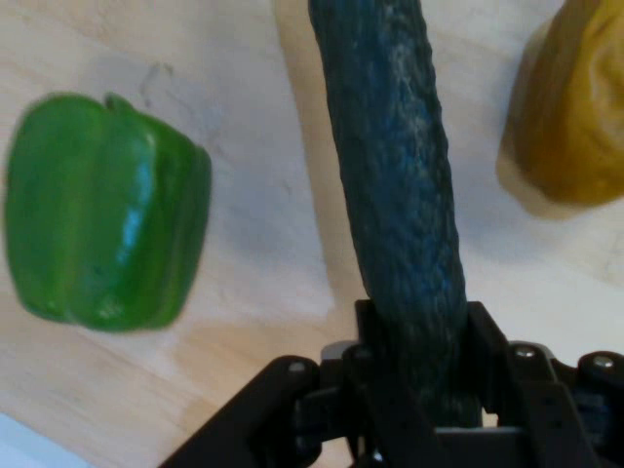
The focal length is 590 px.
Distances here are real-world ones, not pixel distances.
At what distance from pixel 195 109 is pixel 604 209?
0.189m

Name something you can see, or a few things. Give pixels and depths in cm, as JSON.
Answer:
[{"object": "wooden board", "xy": [257, 195], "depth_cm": 27.5}, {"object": "green bell pepper", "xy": [102, 214], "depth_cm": 21.1}, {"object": "dark green cucumber", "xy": [395, 185], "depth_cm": 15.2}, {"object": "yellow-brown fruit", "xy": [575, 108], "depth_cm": 19.9}]

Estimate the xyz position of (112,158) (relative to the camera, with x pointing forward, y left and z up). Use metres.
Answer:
(0.213, 0.072, 0.027)

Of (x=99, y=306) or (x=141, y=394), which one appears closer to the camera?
(x=99, y=306)

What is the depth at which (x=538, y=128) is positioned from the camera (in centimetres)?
21.7

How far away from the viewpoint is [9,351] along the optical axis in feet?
0.902

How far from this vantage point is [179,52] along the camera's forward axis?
281 mm

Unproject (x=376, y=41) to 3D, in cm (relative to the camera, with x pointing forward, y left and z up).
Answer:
(14.9, -1.6, 4.8)

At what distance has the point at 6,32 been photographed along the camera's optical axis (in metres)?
0.290

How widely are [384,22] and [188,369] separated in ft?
0.595

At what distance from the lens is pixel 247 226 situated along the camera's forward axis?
274 millimetres

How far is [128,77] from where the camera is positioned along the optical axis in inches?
11.13

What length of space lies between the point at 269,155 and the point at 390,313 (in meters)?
0.137

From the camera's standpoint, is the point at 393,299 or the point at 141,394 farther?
the point at 141,394

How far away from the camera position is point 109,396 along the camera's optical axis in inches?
10.58

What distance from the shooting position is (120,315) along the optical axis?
8.55 inches

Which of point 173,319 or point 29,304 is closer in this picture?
point 29,304

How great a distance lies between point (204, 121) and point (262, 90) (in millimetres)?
31
